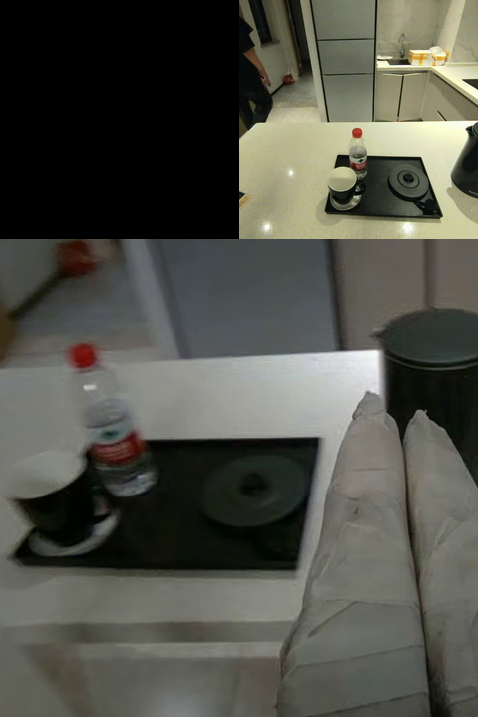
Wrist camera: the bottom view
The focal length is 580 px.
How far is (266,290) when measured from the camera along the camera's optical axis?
212.1cm

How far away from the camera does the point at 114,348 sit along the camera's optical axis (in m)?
3.26

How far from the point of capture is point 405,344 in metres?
0.58

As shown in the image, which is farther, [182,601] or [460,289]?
[460,289]

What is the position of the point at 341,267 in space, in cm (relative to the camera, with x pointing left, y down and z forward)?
(-36.9, -76.0, 207.8)

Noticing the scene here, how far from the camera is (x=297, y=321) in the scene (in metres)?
2.18

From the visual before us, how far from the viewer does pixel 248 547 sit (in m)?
0.71

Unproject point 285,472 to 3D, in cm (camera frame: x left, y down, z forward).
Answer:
(-6.4, -0.6, 77.9)

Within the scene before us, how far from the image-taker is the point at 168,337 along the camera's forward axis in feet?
7.59

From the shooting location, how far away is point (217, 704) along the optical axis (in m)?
1.52

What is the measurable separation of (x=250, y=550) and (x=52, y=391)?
0.59 metres

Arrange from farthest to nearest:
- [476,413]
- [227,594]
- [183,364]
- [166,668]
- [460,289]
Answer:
[460,289] → [166,668] → [183,364] → [227,594] → [476,413]

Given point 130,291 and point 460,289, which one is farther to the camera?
point 130,291

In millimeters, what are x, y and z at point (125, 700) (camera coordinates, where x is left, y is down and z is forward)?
(285, 578, 1593)

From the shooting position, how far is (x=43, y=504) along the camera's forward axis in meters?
0.70

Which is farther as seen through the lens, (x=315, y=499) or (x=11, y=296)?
(x=11, y=296)

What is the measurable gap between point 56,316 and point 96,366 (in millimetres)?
3252

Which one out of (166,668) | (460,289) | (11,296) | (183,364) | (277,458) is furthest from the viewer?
(11,296)

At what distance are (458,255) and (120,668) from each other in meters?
1.72

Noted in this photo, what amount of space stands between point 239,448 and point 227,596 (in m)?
0.28

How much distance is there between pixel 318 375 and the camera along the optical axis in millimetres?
1010

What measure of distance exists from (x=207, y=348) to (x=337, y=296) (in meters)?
0.53
